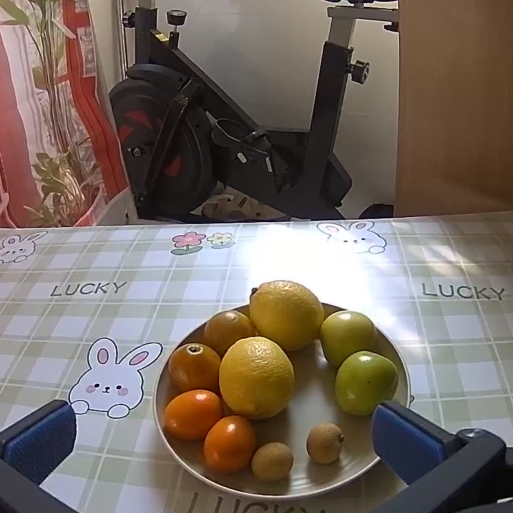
Query: If the photo is cropped starting at the lower edge, would the small tan round fruit seen at x=274, y=460 be removed before the yellow-green round fruit seen at x=257, y=372?
Options: yes | no
Result: yes
Query: Scrolling through this picture from its upper end, which of the yellow-green round fruit seen at x=257, y=372 or the small tan round fruit seen at x=274, y=460 do you come across first?
Options: the small tan round fruit | the yellow-green round fruit
Result: the yellow-green round fruit
